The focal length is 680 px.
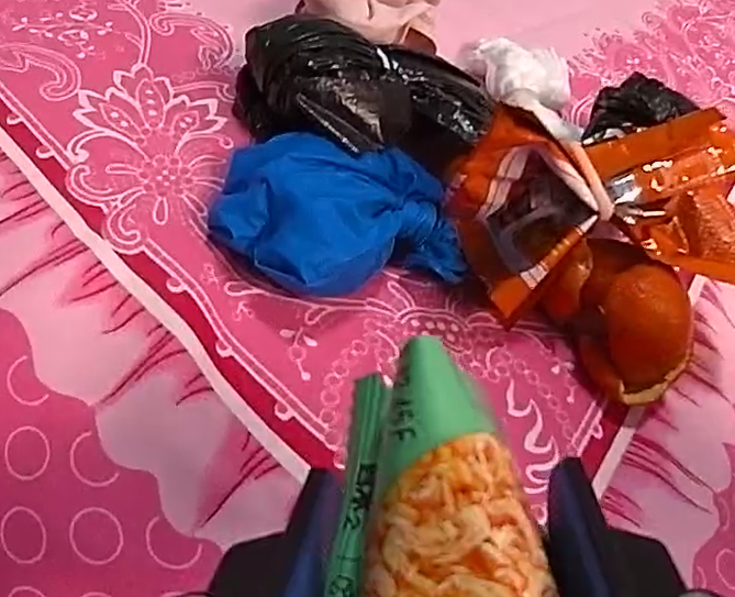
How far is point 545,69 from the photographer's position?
1.112ft

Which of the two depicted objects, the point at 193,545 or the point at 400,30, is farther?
the point at 400,30

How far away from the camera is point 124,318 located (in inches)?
7.59

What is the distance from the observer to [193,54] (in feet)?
0.926

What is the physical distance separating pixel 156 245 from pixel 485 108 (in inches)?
5.71

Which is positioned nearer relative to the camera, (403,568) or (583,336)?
(403,568)

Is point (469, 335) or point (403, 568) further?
point (469, 335)

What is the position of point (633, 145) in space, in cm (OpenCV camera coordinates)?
(9.0, -5.3, 21.4)

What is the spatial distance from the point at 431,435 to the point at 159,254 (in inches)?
5.39

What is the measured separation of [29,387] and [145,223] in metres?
0.069

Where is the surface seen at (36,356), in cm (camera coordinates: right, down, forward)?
(-9.5, 1.6, 17.7)

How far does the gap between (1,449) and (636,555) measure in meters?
0.159

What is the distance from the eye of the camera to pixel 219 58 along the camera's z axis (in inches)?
11.26

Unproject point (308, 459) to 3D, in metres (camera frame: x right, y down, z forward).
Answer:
(-0.017, 0.045, 0.188)

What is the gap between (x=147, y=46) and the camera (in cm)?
27.4

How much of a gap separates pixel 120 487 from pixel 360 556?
0.091 metres

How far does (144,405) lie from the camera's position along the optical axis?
0.590 ft

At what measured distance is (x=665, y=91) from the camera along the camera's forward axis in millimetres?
265

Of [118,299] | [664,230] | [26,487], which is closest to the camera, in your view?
[26,487]

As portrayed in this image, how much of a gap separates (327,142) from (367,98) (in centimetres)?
2.7

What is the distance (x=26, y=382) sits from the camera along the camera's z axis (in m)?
0.173

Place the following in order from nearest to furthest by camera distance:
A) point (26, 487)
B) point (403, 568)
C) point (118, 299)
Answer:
point (403, 568) < point (26, 487) < point (118, 299)

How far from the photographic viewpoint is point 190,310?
201 millimetres
